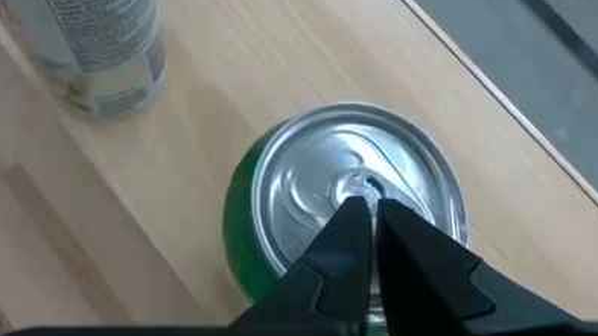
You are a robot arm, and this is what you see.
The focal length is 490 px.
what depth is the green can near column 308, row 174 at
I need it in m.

0.124 m.

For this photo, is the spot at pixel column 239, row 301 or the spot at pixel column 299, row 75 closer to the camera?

The spot at pixel column 239, row 301.

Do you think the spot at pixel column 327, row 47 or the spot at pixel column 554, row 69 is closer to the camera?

The spot at pixel column 327, row 47.

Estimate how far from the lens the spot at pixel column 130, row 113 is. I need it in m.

0.239 m.

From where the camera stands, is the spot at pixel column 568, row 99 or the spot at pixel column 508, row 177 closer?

The spot at pixel column 508, row 177.

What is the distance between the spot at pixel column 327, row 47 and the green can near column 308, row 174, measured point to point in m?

0.165 m.

